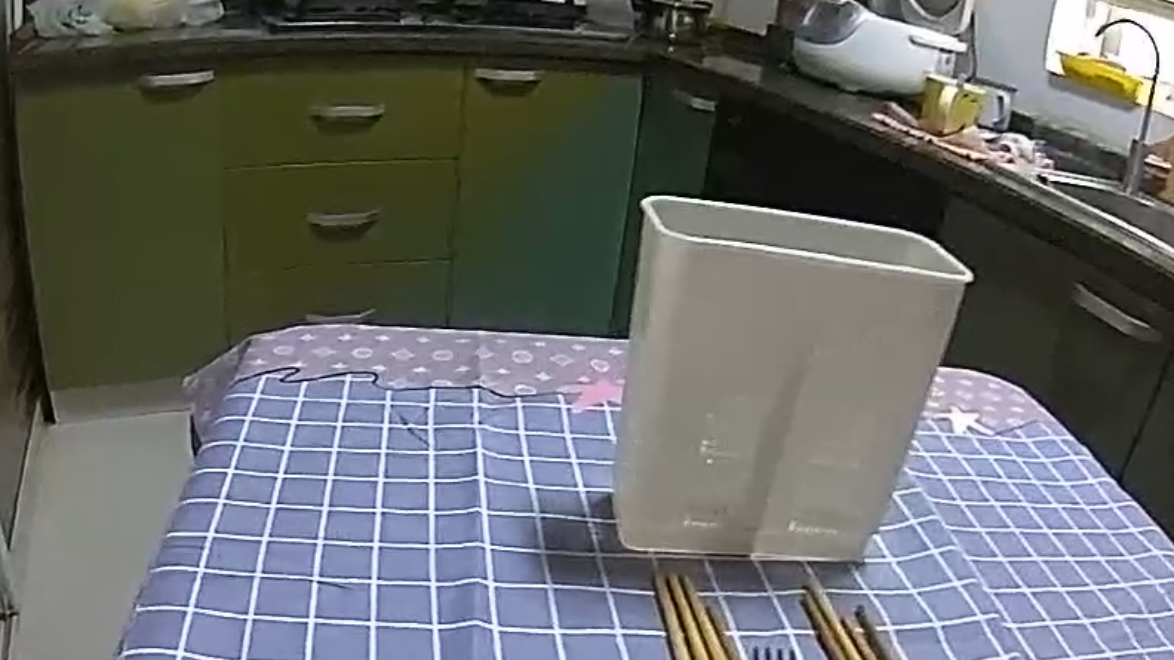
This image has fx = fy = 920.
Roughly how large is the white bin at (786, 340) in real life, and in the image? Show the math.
Physical span ~ 16.7 cm
Opposite edges: (773, 557), (809, 216)
Apparent span = sqrt((809 - 773)**2 + (557 - 216)**2) = 343 px
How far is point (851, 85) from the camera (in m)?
1.537
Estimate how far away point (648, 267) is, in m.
0.385
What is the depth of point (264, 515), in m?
0.442
